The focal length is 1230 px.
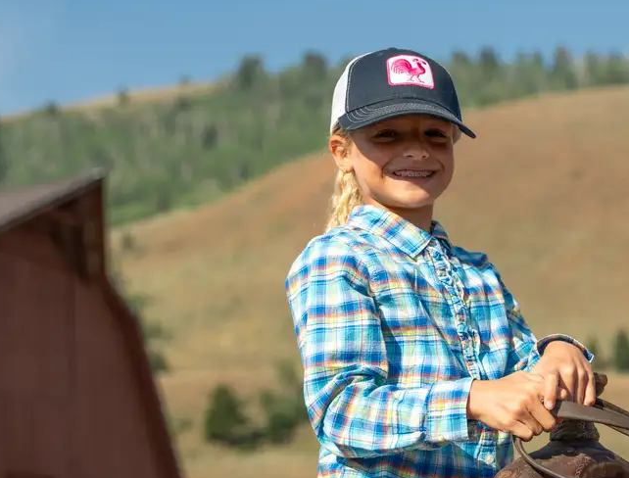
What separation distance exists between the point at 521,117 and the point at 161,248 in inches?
955

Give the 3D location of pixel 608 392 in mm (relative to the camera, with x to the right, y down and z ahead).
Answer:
(8922, 4636, 36605)

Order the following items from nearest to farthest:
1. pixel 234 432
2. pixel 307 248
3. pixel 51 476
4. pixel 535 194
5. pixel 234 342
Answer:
1. pixel 307 248
2. pixel 51 476
3. pixel 234 432
4. pixel 234 342
5. pixel 535 194

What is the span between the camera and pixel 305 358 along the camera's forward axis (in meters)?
2.93

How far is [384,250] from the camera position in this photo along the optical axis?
3135 mm

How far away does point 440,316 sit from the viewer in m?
3.11

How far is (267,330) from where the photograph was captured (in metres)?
55.7

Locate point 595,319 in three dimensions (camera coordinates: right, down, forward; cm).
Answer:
(1154, 330, 4986)

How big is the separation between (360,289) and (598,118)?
245ft

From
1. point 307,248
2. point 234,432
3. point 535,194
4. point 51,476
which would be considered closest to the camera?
point 307,248

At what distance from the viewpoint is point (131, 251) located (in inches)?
2857

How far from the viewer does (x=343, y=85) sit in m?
3.36

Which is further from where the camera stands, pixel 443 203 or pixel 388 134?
pixel 443 203

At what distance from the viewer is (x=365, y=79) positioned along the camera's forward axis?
3.28 meters

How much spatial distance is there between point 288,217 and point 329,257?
67091 millimetres

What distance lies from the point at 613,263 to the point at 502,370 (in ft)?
176

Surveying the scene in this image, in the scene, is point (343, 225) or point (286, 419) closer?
point (343, 225)

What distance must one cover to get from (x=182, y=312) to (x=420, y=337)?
188 feet

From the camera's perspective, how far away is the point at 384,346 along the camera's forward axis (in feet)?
9.69

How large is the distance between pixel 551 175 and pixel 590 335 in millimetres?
20792

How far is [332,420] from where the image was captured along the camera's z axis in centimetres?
284

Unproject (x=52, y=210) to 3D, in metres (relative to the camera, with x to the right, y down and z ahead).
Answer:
(-4.33, -0.47, 20.86)

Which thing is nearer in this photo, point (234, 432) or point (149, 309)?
point (234, 432)
